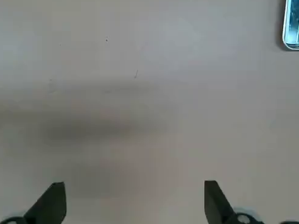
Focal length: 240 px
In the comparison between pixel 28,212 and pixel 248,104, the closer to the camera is pixel 28,212.
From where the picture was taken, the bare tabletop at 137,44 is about 20 inches away.
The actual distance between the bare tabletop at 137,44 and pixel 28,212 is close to 17 inches.
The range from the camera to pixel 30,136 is 22 inches.
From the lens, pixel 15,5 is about 19 inches away.
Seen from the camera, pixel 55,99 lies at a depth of 21 inches.
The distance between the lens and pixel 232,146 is 22 inches.
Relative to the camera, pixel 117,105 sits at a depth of 21 inches.
